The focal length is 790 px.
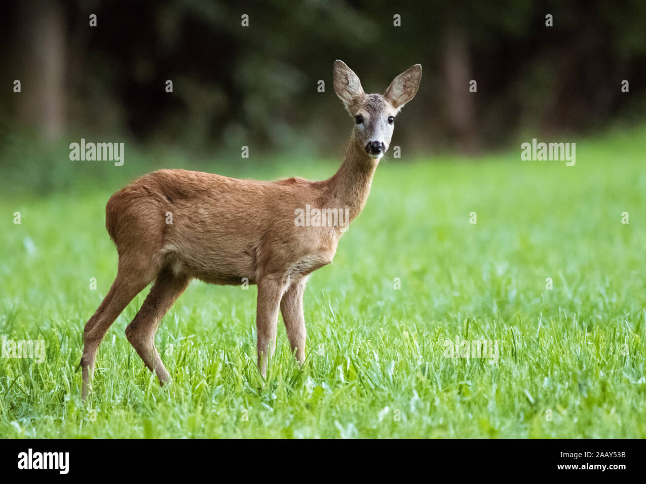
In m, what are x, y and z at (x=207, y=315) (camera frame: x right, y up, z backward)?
(-0.90, -0.57, -6.18)

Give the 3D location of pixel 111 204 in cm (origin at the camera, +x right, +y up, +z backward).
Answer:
(-133, 24, -497)

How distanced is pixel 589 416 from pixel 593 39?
2203 centimetres

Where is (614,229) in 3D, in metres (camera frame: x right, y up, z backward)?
(3.75, 0.16, -10.18)

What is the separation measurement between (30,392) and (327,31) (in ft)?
49.9

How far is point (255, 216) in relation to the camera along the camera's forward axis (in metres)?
4.90

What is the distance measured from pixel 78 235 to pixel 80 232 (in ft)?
0.80

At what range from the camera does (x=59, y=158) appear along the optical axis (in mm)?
14711

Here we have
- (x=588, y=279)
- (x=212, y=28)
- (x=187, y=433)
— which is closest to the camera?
(x=187, y=433)

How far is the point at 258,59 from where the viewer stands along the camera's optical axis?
17357 mm

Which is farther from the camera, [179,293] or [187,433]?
[179,293]

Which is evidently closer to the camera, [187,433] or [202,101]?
[187,433]

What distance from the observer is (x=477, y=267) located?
8.00 metres

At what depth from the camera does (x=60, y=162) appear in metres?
14.6

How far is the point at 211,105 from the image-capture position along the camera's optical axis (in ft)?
58.2

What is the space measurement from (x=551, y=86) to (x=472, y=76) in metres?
2.44

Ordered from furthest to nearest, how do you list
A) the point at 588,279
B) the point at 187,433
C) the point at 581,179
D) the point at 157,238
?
1. the point at 581,179
2. the point at 588,279
3. the point at 157,238
4. the point at 187,433

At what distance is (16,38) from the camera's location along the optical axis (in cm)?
1520

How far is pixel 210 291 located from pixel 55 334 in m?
2.77

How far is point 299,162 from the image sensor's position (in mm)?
17359

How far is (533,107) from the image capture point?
2396 centimetres

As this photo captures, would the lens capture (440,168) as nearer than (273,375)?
No
